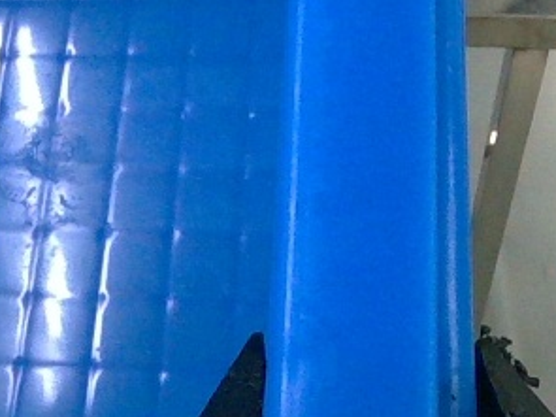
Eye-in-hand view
A string stretched from the spot at pixel (223, 348) to the spot at pixel (164, 176) would measure 6 cm.
Looking through the camera, the spot at pixel (445, 100) is about 8 cm away.
The image puts the spot at pixel (164, 176) at a depth of 25 cm.
The estimated depth of the spot at pixel (223, 348) from the camera is 24 cm.
The distance between the camera and the spot at pixel (451, 140) comes out to 8 cm.
Seen from the camera, the spot at pixel (127, 61) lies at a depth of 25 cm.
The spot at pixel (302, 404) has a depth from the camera of 7 cm.
